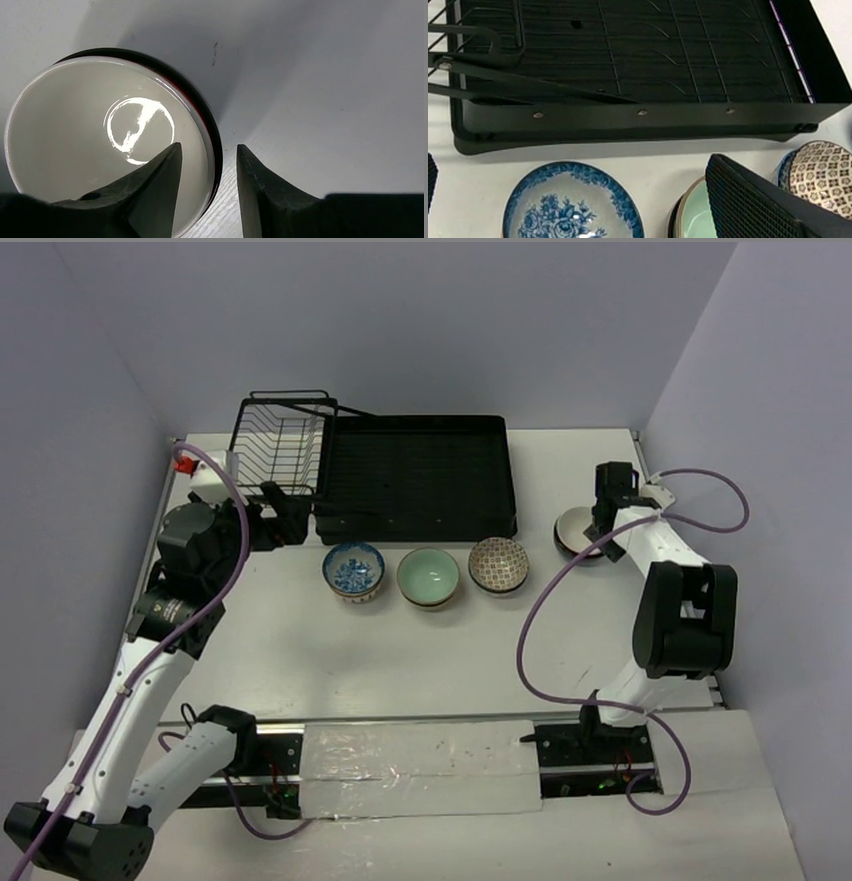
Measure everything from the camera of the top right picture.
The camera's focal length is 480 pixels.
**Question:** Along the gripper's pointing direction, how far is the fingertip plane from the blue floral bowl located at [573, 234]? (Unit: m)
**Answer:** About 0.099 m.

